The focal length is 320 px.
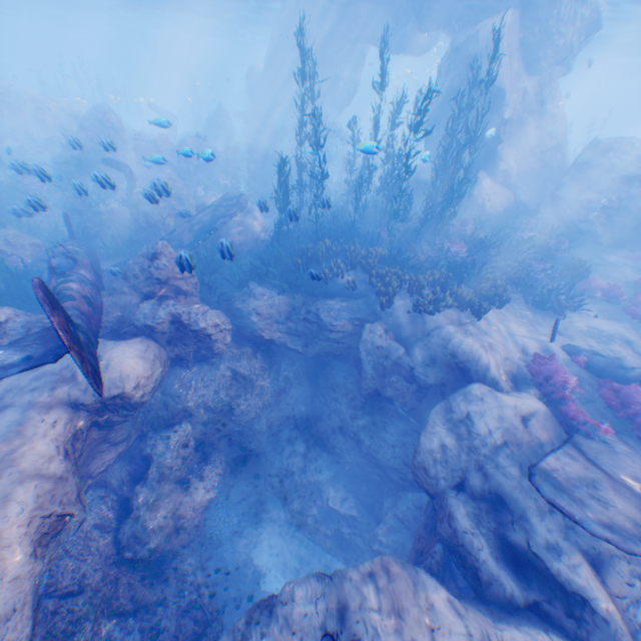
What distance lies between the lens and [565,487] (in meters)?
5.59

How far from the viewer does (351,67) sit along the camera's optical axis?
28625mm

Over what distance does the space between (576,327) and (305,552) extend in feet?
50.7

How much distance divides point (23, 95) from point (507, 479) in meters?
37.2

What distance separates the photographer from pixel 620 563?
5617mm

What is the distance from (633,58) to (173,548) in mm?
60757

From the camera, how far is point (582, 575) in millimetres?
5445

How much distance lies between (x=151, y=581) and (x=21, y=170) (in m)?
14.0

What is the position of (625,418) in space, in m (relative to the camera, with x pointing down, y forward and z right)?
(2.49, 8.19, 7.79)

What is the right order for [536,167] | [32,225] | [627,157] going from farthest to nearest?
[536,167] → [627,157] → [32,225]

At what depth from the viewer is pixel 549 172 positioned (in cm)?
2069

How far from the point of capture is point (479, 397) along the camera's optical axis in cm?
823

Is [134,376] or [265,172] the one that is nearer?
[134,376]

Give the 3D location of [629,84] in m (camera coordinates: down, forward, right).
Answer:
(-43.12, 58.59, 56.49)

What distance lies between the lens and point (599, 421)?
8102 millimetres

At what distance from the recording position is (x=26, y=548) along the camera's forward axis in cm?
475

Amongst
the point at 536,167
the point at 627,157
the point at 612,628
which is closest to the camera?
the point at 612,628

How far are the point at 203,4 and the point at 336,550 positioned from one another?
4456 cm

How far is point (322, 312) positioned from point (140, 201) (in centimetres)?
1027

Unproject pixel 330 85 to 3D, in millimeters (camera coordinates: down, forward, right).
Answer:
(-20965, 28609, 849)

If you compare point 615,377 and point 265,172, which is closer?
point 615,377

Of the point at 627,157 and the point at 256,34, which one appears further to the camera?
the point at 256,34

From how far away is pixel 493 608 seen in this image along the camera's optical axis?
19.2 ft
